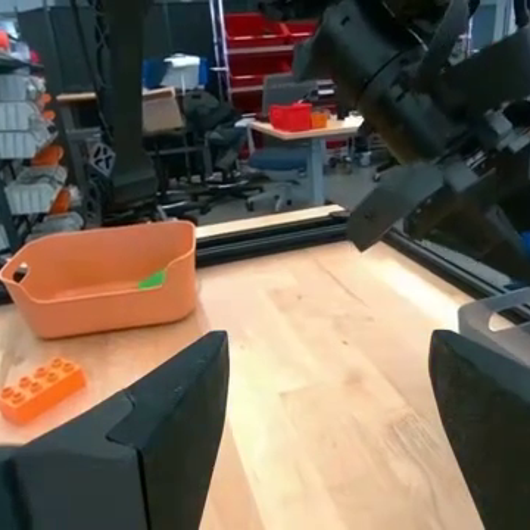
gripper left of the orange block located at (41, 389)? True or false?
False.
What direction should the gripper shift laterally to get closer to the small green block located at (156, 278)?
Left.
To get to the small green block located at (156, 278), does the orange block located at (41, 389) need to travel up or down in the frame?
Up.
